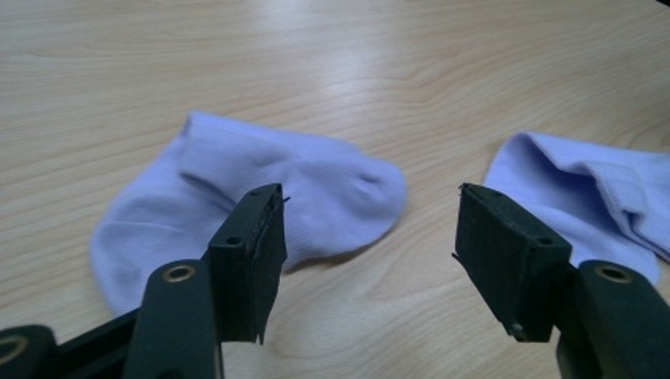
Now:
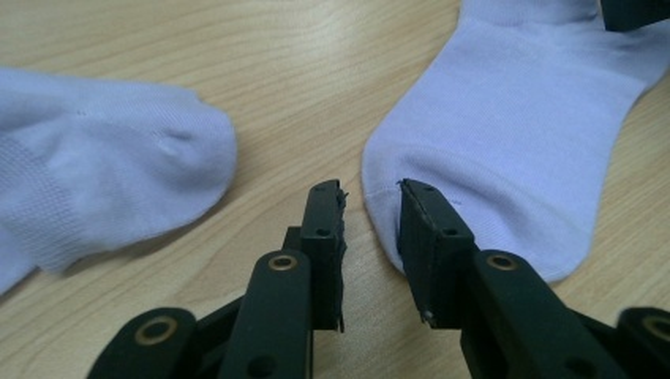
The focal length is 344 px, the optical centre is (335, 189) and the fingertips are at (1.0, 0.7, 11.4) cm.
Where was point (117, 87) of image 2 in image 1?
[314, 140]
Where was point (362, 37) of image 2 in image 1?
[465, 113]
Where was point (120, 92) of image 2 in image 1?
[318, 143]
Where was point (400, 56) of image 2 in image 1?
[496, 130]
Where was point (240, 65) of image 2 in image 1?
[379, 128]
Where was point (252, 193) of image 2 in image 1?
[408, 225]
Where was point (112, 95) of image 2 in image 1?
[314, 145]
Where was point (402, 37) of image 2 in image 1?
[496, 114]
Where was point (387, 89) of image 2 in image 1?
[491, 155]
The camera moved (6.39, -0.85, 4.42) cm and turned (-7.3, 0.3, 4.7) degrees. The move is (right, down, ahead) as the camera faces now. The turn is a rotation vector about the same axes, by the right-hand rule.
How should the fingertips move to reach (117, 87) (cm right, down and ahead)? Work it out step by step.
Match in image 1: (314, 140)
Lens distortion: small
Without the rotation = (314, 140) rotated by (7.3, -0.3, -4.7) degrees = (306, 96)
Shift in x = 306 - 117 = 189 px
Pixels from centre = 306 - 335 = -29 px
Depth = (focal length · move right - pixels from centre · move ahead) / shift = (344 · 6.39 - (-29) · 4.42) / 189 = (2198.16 - (-128.18)) / 189 = 2326.34 / 189 = 12.3 cm
Right of the camera = (x - centre x) · depth / focal length = (117 - 335) · 12.3 / 344 = -7.8 cm
Down from the camera = (y - centre y) · depth / focal length = (87 - 189) · 12.3 / 344 = -3.6 cm
Offset = (right, down, depth) - fingertips = (-7.8, -3.6, 12.3) - (1.0, 0.7, 11.4) = (-8.8, -4.3, 0.9) cm
Would closing now pinch that exact spot? no
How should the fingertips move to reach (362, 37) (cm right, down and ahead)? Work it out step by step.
Match in image 1: (465, 113)
Lens distortion: small
Without the rotation = (465, 113) rotated by (7.3, -0.3, -4.7) degrees = (459, 55)
Shift in x = 459 - 362 = 97 px
Pixels from centre = 459 - 335 = 124 px
Depth = (focal length · move right - pixels from centre · move ahead) / shift = (344 · 6.39 - 124 · 4.42) / 97 = (2198.16 - 548.08) / 97 = 1650.08 / 97 = 17.0 cm
Right of the camera = (x - centre x) · depth / focal length = (362 - 335) · 17.0 / 344 = 1.3 cm
Down from the camera = (y - centre y) · depth / focal length = (37 - 189) · 17.0 / 344 = -7.5 cm
Offset = (right, down, depth) - fingertips = (1.3, -7.5, 17.0) - (1.0, 0.7, 11.4) = (0.3, -8.2, 5.6) cm
Would closing now pinch that exact spot? no
